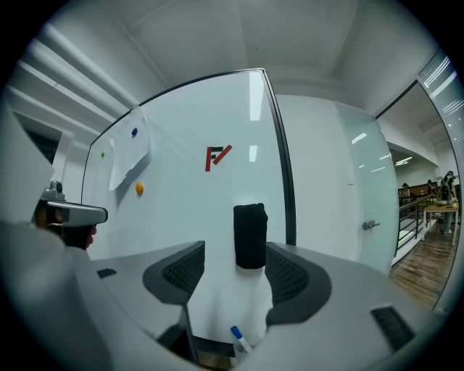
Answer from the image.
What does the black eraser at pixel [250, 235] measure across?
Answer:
5.8 cm
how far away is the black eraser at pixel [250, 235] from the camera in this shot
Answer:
18.3 cm
